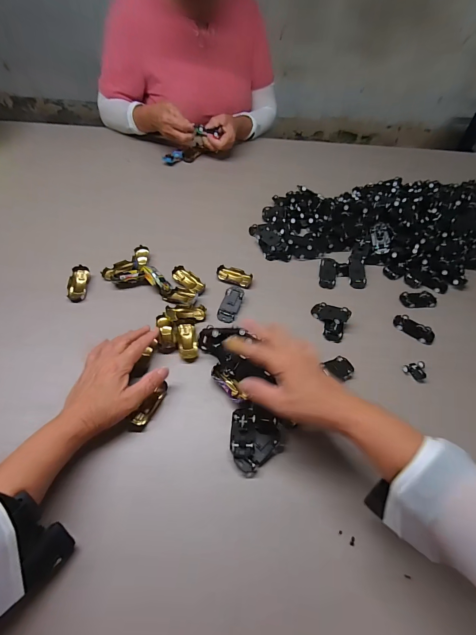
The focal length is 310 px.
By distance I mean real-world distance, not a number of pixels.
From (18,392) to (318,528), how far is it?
500 mm

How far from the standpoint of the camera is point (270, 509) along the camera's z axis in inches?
13.90

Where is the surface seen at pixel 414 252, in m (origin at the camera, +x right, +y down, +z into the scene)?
(0.338, -0.124, 0.589)

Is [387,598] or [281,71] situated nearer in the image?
[387,598]

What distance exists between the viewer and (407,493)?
0.258 m

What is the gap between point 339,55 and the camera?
221.5 cm

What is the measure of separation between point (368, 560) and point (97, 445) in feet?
1.038

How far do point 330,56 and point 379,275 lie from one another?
2445 millimetres

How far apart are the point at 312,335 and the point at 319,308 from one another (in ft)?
0.160

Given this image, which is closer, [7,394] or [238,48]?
[7,394]

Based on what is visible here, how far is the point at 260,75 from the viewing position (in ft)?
2.915

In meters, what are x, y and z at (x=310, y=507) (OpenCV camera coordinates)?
(0.083, 0.216, 0.352)

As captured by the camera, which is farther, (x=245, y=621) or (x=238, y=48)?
(x=238, y=48)

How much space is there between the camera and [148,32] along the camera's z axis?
74.3 centimetres

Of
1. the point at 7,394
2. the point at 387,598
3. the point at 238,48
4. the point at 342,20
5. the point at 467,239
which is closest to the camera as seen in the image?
the point at 387,598

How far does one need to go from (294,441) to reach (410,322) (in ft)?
0.964

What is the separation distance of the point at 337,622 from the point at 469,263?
64.2cm

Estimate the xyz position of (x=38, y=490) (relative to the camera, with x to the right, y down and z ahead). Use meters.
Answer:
(-0.191, 0.166, 0.296)

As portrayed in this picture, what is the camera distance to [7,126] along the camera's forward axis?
818mm

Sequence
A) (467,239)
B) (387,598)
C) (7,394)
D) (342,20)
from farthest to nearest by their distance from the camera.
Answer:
(342,20)
(467,239)
(7,394)
(387,598)

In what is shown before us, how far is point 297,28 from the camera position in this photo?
204.1cm

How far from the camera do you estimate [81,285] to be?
20.55 inches

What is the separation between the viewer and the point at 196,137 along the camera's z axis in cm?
77.3
